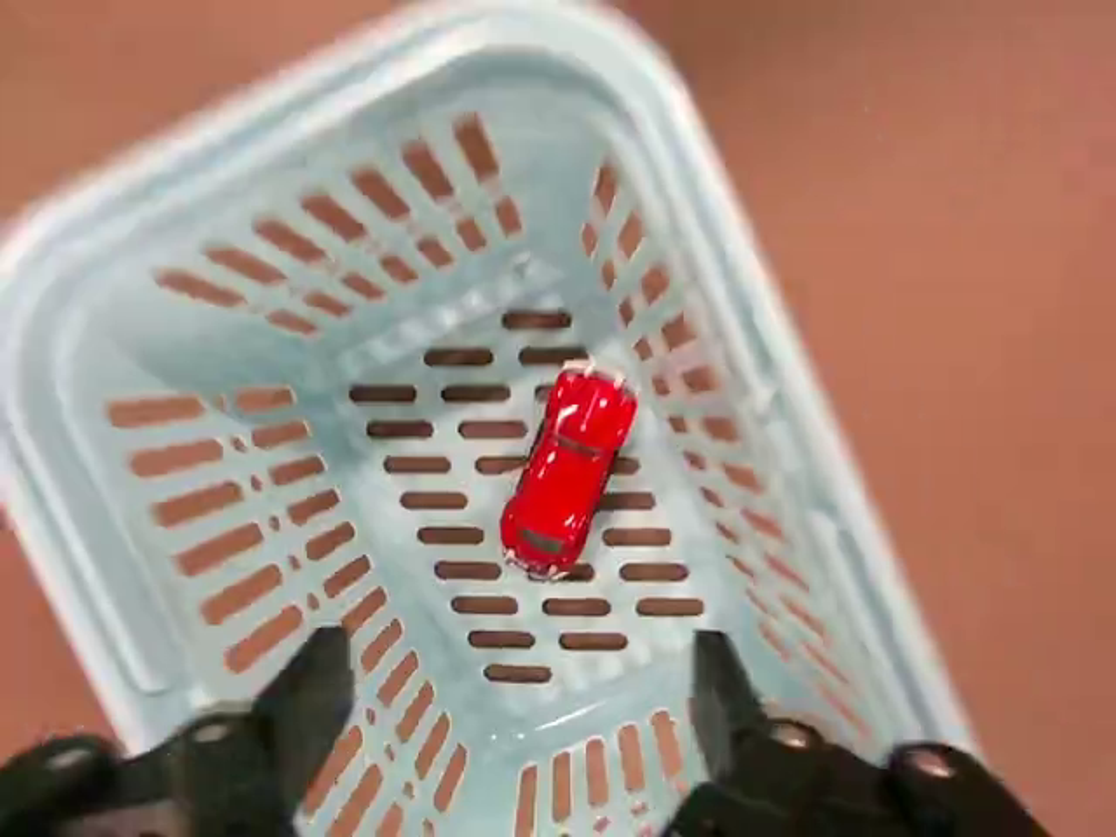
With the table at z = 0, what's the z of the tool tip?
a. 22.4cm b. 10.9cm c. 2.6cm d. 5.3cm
a

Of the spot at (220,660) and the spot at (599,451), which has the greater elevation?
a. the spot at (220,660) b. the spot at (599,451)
a

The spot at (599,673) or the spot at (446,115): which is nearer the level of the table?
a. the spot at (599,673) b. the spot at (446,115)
a

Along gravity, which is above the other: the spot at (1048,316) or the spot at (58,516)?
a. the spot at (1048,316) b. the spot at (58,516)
b

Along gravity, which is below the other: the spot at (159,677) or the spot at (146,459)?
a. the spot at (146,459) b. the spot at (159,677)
a

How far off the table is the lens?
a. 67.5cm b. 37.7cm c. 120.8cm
b

